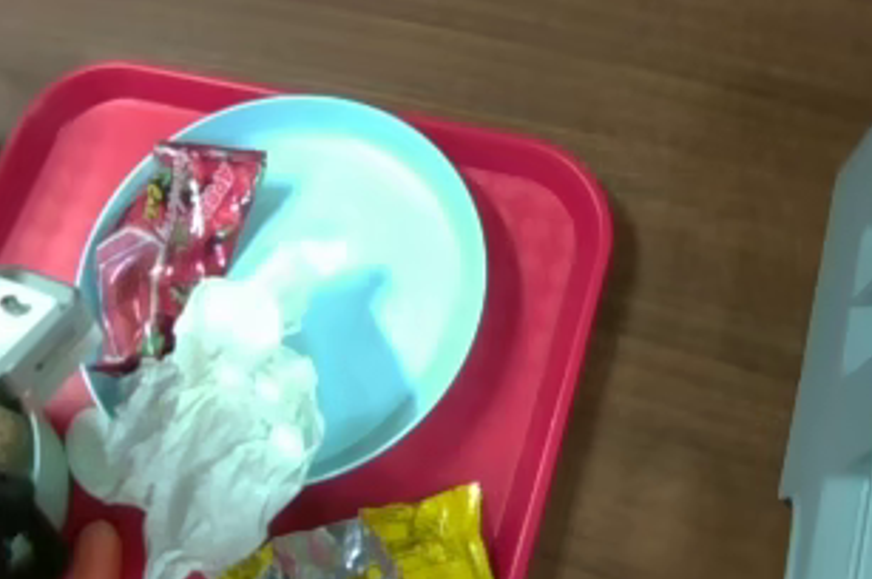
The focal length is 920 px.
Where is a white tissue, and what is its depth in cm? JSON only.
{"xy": [214, 424], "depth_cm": 35.3}
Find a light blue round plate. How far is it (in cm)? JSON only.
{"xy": [364, 188], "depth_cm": 42.6}
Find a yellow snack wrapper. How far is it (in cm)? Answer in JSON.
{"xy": [384, 574], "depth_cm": 32.3}
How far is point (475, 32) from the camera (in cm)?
45.9
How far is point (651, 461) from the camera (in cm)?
37.5
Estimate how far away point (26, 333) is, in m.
0.290
